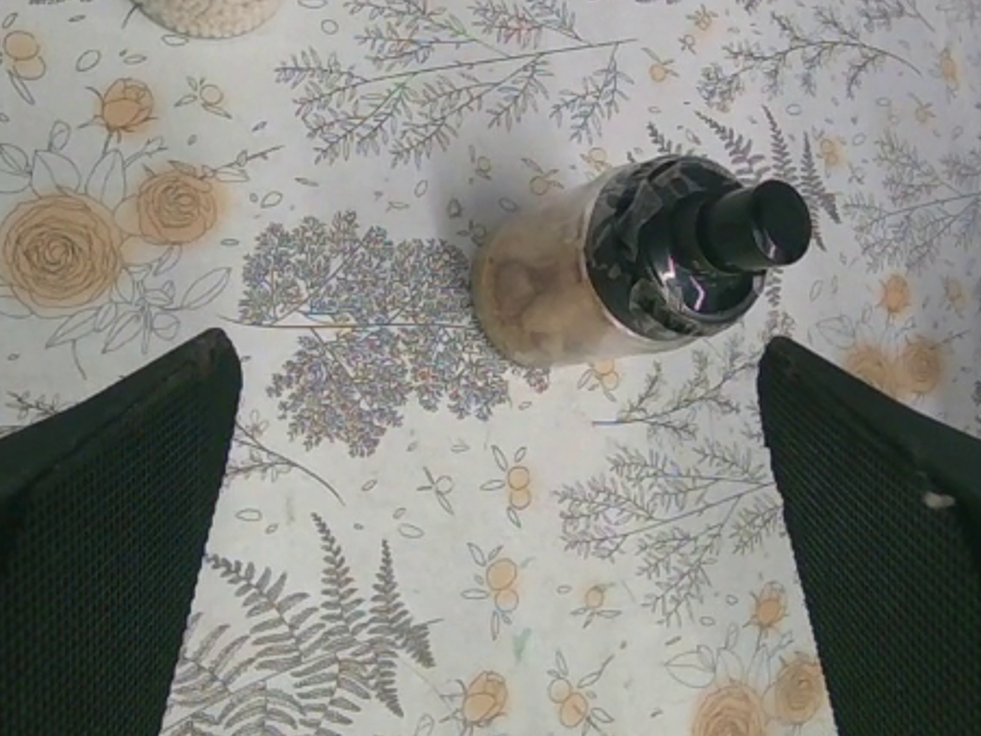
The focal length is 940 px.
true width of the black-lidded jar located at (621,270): 2.3 inches
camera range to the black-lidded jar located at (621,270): 11.2 inches
